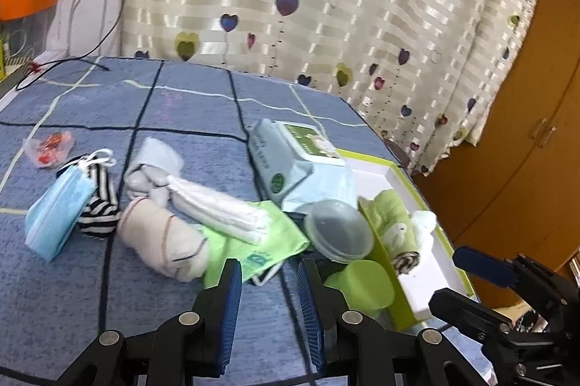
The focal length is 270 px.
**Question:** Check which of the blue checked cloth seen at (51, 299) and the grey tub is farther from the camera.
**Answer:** the grey tub

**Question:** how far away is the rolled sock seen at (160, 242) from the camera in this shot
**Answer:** Roughly 0.190 meters from the viewpoint.

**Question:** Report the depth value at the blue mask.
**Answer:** About 0.175 meters from the camera.

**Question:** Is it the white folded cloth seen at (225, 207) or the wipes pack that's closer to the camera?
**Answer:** Pretty sure it's the white folded cloth.

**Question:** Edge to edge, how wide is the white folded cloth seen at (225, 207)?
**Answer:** About 0.034 meters, judging by the image.

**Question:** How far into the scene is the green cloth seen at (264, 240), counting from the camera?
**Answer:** 0.236 meters from the camera.

